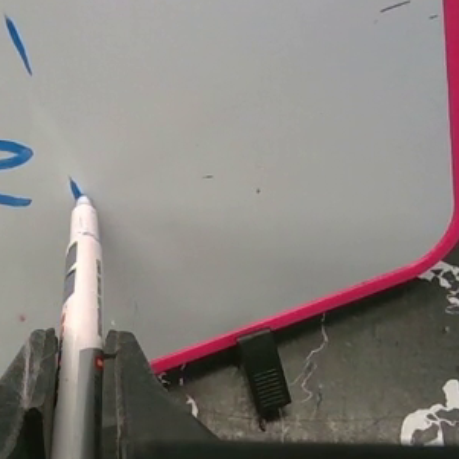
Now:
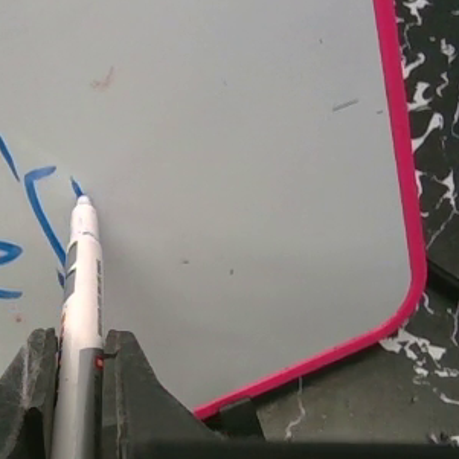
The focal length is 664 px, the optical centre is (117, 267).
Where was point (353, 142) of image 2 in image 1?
[396, 36]
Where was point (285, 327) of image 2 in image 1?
[312, 244]
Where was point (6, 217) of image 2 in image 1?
[16, 114]
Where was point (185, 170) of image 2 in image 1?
[210, 62]
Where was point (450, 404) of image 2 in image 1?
out of view
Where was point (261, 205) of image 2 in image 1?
[292, 105]
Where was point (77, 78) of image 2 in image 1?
out of view
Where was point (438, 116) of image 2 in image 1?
out of view
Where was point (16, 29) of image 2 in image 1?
out of view
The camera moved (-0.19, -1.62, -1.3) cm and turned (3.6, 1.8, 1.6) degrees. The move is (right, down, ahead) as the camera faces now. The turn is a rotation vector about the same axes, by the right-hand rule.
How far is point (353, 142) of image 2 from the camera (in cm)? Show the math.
In image 1: (396, 36)
Lens distortion: small
With the camera's turn undone = (396, 36) rotated by (-3.6, -1.8, -1.6) degrees = (361, 77)
Disparity in y = 77 - 142 = -65 px
Pixels from centre = 77 - 267 = -190 px
Depth = (focal length * move down - pixels from centre * move ahead) / disparity = (664 * (-1.62) - (-190) * (-1.3)) / (-65) = (-1075.68 - 247) / (-65) = -1322.68 / (-65) = 20.3 cm
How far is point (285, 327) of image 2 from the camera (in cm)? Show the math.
In image 1: (312, 244)
Lens distortion: small
With the camera's turn undone = (312, 244) rotated by (-3.6, -1.8, -1.6) degrees = (289, 281)
Disparity in y = 281 - 327 = -46 px
Pixels from centre = 281 - 267 = 14 px
Depth = (focal length * move down - pixels from centre * move ahead) / disparity = (664 * (-1.62) - 14 * (-1.3)) / (-46) = (-1075.68 - (-18.2)) / (-46) = -1057.48 / (-46) = 23.0 cm
